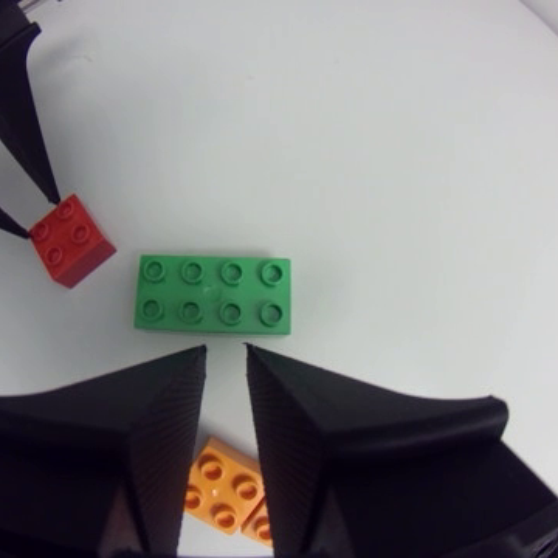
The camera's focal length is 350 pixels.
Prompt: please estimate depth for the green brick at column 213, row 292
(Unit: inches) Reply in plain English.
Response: The green brick at column 213, row 292 sits 5.5 inches from the camera.

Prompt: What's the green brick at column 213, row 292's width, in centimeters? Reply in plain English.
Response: The green brick at column 213, row 292 is approximately 3.1 centimeters in width.

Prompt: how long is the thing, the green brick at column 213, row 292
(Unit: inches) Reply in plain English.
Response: The length of the green brick at column 213, row 292 is about 2.5 inches.

